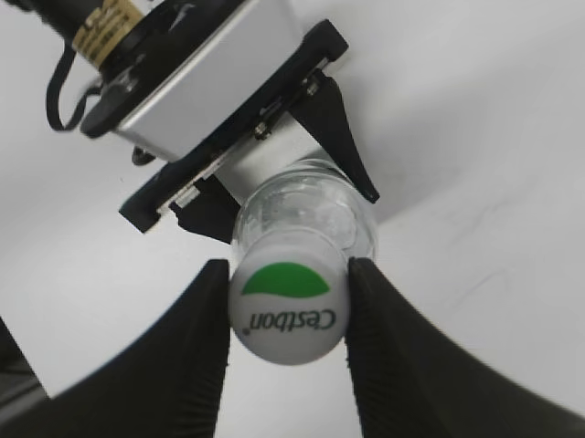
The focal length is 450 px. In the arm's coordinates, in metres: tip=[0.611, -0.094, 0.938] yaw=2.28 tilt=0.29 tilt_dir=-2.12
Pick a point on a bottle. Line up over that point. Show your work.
Bottle: pixel (309, 216)
Where the gripper would land: (290, 296)
Error right in the image: about 0.004 m
Error up in the image: about 0.015 m
Image right, in the arm's axes = (cos(yaw), sin(yaw)) = (cos(2.28), sin(2.28)) = (-0.651, 0.759)
Image up, in the arm's axes = (-sin(yaw), cos(yaw)) = (-0.759, -0.651)
Move = error right * image right + error up * image up = 0.004 * (-0.651, 0.759) + 0.015 * (-0.759, -0.651) = (-0.014, -0.007) m
Target = tip + move = (0.611, -0.094) + (-0.014, -0.007) = (0.597, -0.101) m
Length of the move = sqrt((-0.014)^2 + (-0.007)^2) = 0.016 m
Already lined up (within 0.02 m)? 0.016 < 0.02, so yes
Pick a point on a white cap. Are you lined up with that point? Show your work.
White cap: pixel (289, 292)
Where the gripper would land: (290, 296)
Error right in the image: about 0.000 m
Error up in the image: about 0.006 m
Image right, in the arm's axes = (cos(yaw), sin(yaw)) = (cos(2.28), sin(2.28)) = (-0.651, 0.759)
Image up, in the arm's axes = (-sin(yaw), cos(yaw)) = (-0.759, -0.651)
Move = error right * image right + error up * image up = 0.000 * (-0.651, 0.759) + 0.006 * (-0.759, -0.651) = (-0.005, -0.004) m
Target = tip + move = (0.611, -0.094) + (-0.005, -0.004) = (0.606, -0.098) m
Length of the move = sqrt((-0.005)^2 + (-0.004)^2) = 0.006 m
Lined up (within 0.02 m)? 0.006 < 0.02, so yes
